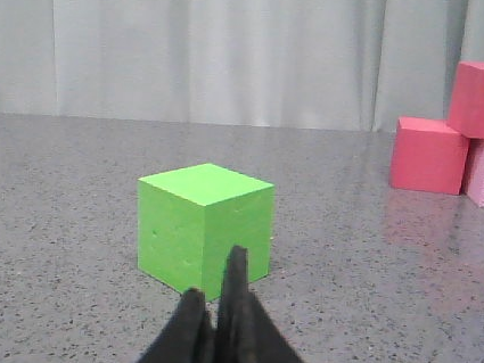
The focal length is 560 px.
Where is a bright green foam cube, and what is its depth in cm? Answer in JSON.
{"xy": [199, 211], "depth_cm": 30.4}
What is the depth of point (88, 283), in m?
0.34
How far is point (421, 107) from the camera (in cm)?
78.3
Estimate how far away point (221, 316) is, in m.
0.12
